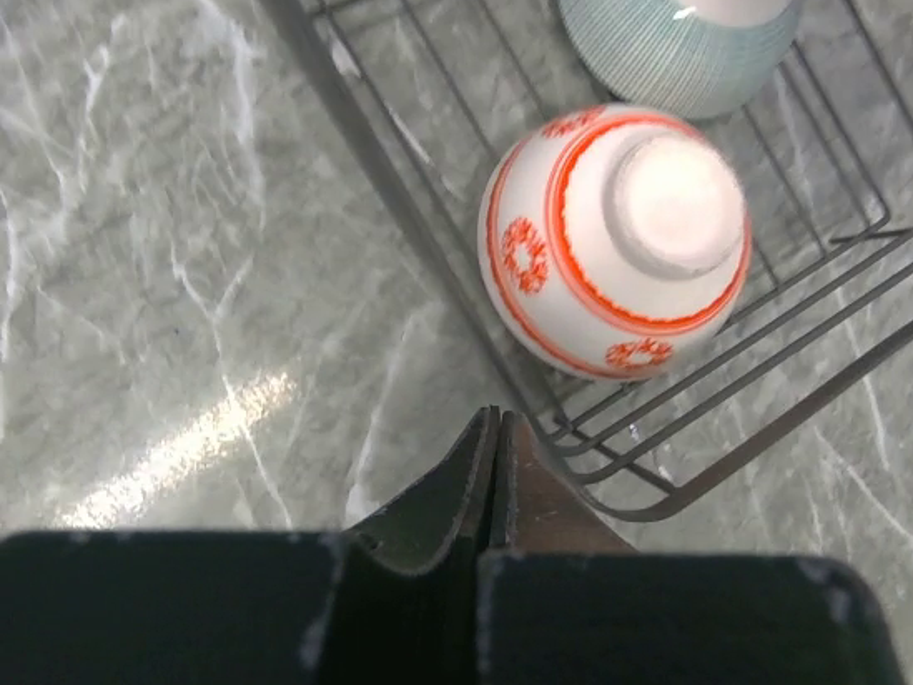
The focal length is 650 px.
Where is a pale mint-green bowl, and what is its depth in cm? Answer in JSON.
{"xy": [667, 60], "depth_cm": 26.3}
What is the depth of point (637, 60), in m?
0.268
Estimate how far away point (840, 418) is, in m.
0.328
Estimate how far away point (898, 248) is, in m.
0.347
